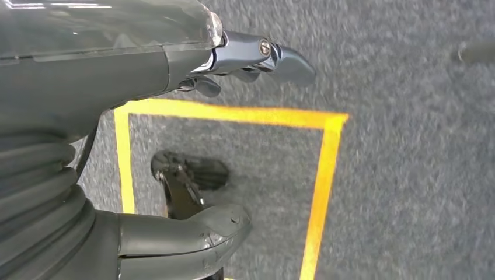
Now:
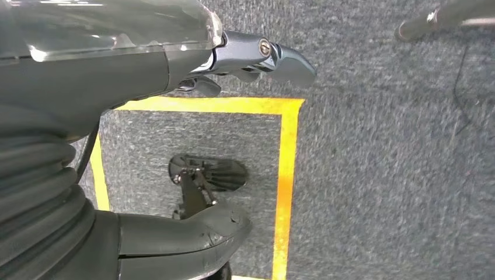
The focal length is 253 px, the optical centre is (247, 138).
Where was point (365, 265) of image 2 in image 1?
out of view
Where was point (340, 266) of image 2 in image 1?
out of view
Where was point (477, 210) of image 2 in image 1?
out of view
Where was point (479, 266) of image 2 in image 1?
out of view
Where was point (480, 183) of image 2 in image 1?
out of view
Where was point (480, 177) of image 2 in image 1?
out of view
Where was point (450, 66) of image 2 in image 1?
out of view
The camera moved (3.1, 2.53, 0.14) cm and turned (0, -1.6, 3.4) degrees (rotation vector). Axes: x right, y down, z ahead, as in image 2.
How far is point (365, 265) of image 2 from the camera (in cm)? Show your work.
In image 1: out of view, so can't triangulate
Estimated depth ≈ 50.0 cm
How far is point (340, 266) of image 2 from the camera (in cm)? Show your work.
In image 1: out of view, so can't triangulate
Estimated depth ≈ 50.6 cm
